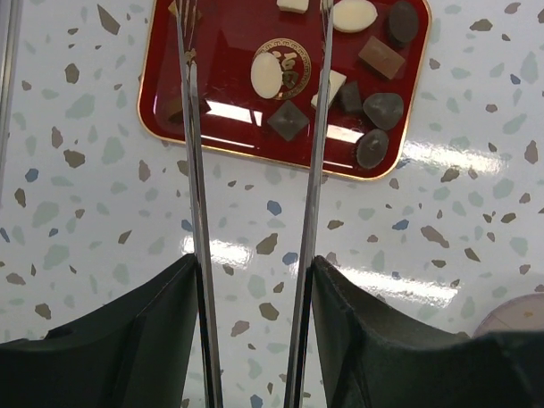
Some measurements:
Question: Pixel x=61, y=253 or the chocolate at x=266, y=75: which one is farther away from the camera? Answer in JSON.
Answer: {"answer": "pixel x=61, y=253"}

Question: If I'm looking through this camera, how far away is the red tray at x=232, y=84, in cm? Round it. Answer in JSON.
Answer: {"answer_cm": 32}

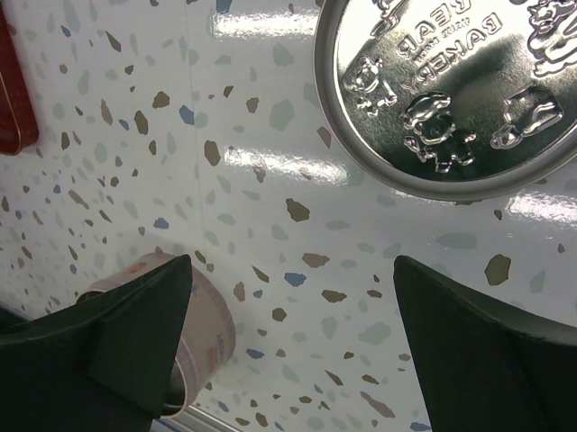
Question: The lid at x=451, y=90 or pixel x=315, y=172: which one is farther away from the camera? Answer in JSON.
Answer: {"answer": "pixel x=315, y=172"}

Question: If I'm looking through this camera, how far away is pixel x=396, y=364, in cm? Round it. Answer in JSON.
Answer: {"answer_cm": 26}

